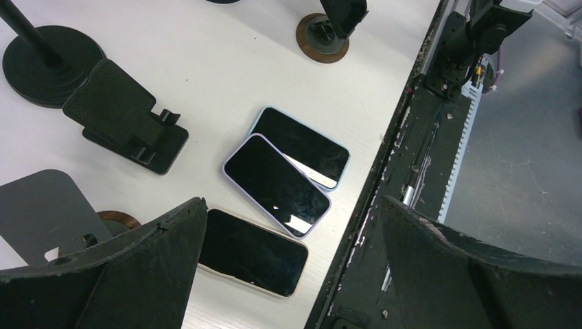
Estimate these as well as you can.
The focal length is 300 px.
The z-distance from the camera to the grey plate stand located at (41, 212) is 10.1 inches.
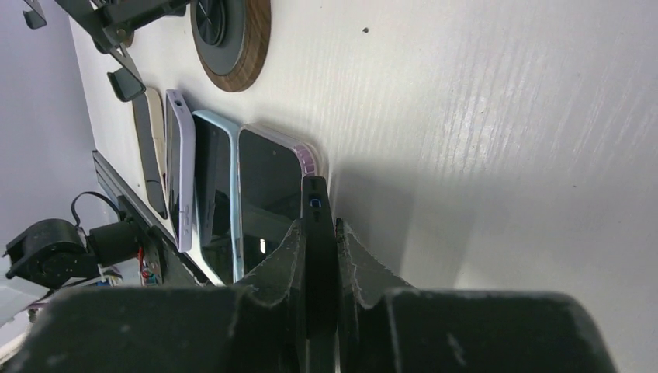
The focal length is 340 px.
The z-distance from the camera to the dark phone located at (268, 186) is 8.4 inches.
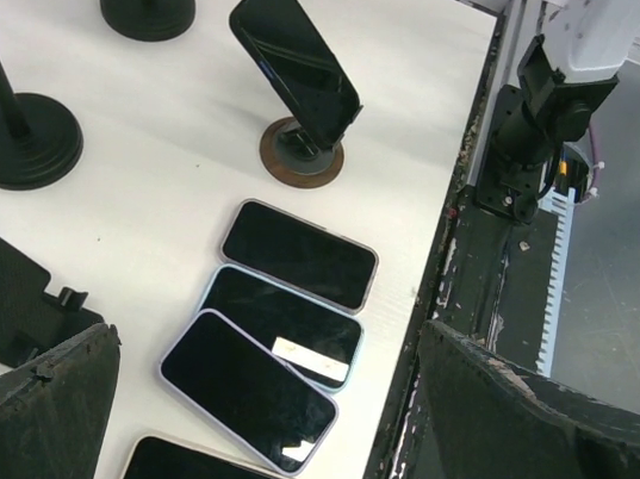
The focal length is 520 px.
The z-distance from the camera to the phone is 18.1 inches.
